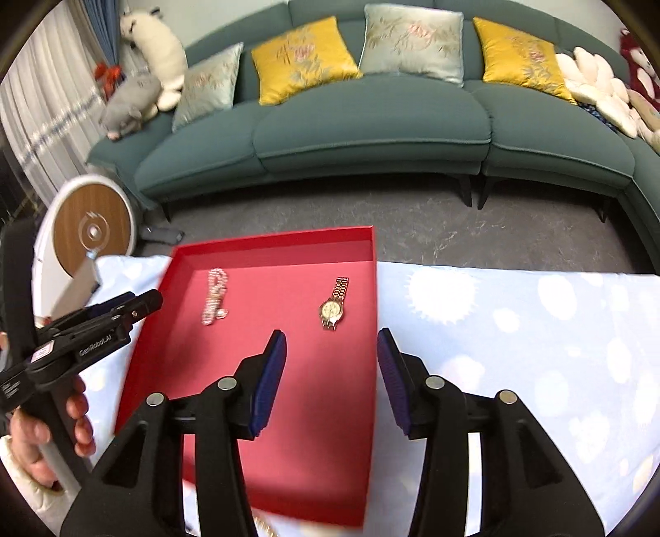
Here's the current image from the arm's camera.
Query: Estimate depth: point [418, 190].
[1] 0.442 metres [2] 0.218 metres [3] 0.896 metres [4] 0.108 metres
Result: 3
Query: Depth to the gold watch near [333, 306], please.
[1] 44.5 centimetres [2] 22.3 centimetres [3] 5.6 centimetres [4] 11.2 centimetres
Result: 2
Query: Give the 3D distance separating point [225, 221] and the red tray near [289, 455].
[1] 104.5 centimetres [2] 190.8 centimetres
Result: 1
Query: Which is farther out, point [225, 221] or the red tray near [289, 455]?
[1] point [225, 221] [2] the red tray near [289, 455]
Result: 1
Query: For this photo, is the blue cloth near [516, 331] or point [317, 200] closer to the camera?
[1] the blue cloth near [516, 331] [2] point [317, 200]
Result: 1
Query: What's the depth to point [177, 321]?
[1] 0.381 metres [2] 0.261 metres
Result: 2
